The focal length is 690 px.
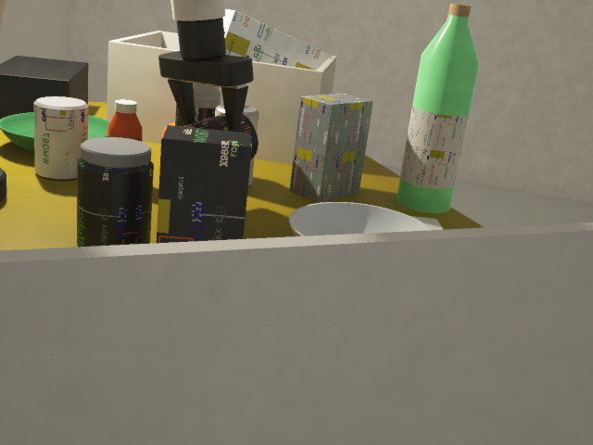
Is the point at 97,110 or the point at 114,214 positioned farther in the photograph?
the point at 97,110

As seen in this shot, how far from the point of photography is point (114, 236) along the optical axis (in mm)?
773

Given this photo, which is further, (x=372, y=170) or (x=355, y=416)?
(x=372, y=170)

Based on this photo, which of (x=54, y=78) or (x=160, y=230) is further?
(x=54, y=78)

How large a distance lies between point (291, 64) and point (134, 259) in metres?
0.905

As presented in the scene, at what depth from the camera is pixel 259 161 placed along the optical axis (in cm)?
124.0

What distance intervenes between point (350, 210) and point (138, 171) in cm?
29.9

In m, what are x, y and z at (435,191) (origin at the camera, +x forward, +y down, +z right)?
(1.068, -0.048, 0.214)

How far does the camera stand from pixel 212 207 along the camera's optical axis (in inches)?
28.44

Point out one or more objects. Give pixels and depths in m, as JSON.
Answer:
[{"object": "box", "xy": [203, 184], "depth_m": 0.713}, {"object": "jar", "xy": [114, 192], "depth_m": 0.754}, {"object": "can", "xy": [58, 136], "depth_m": 0.991}]

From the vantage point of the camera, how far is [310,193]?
42.06 inches

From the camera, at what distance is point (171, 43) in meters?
1.458

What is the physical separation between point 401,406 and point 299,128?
1.673 feet

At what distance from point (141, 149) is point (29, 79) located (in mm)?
553

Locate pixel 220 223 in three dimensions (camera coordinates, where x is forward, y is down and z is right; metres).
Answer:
(0.729, 0.001, -0.079)

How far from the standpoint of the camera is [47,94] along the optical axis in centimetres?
122.6

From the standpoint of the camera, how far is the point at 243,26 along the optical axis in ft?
4.200

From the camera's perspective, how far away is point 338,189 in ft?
3.567
